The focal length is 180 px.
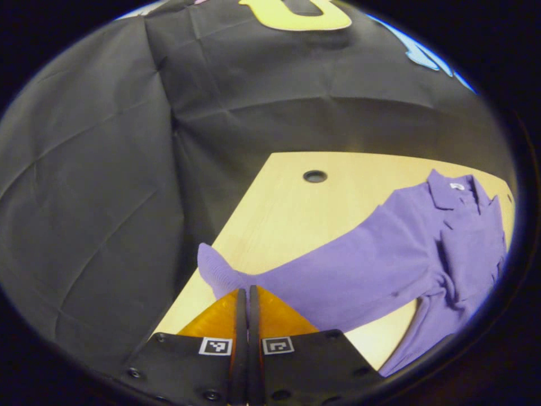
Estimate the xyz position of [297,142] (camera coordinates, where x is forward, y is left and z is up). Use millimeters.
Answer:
(554, -92, 223)

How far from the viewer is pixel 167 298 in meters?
0.555

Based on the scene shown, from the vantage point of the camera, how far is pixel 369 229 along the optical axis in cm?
24.2

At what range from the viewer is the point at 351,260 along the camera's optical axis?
0.678ft

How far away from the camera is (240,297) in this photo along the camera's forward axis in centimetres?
11.3

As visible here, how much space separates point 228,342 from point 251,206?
29.8cm

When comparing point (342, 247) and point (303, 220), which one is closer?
point (342, 247)

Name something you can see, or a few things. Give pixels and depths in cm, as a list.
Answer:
- table [292, 208]: 32.5 cm

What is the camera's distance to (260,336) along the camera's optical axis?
0.223ft

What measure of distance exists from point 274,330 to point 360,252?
18.3 centimetres

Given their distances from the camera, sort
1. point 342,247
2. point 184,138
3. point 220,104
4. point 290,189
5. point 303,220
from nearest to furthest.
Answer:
1. point 342,247
2. point 303,220
3. point 290,189
4. point 220,104
5. point 184,138

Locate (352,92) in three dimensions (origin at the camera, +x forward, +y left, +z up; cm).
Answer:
(37.8, -24.5, 35.1)

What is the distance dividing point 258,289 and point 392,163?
50.8 cm

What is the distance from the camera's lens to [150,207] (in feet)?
1.813

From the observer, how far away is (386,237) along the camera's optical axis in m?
0.222

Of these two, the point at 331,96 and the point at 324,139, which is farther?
the point at 324,139

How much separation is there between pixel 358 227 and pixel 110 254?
666mm

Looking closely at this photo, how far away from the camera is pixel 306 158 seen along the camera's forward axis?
50.8cm
